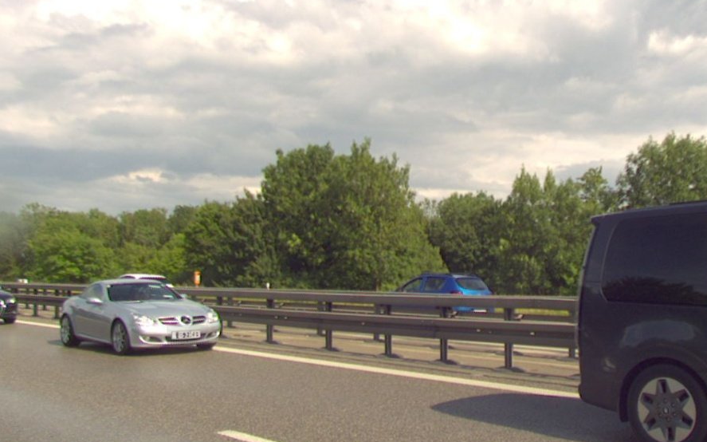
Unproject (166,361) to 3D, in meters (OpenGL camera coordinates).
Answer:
(-3.05, -2.26, -13.39)

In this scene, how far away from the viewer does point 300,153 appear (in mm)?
65731

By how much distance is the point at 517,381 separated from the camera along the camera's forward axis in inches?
398

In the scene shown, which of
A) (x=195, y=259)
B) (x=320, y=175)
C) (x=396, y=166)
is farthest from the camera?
(x=195, y=259)

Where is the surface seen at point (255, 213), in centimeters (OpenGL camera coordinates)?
(-756, 56, -6375)

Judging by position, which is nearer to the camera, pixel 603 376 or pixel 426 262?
pixel 603 376

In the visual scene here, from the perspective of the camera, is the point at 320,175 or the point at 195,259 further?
the point at 195,259

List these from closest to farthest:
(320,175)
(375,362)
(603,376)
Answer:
(603,376) → (375,362) → (320,175)

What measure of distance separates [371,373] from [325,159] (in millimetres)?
53466

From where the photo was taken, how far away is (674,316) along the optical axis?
19.3 ft

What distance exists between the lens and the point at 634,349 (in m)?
6.07

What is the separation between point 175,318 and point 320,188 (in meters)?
44.2

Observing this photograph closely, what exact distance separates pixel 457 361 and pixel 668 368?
7.12 m

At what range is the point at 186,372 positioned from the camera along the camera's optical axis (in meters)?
11.8

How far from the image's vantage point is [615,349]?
6205 mm

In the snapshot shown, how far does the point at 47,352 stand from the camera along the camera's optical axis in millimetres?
15434

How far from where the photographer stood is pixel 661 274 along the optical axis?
6.09 metres

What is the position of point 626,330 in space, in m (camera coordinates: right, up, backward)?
(2.19, -0.85, -6.18)

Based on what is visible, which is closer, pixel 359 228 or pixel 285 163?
pixel 359 228

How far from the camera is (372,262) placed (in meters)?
54.8

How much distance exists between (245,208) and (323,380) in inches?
2102

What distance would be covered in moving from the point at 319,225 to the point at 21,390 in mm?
46291

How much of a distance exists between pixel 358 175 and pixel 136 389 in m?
46.3
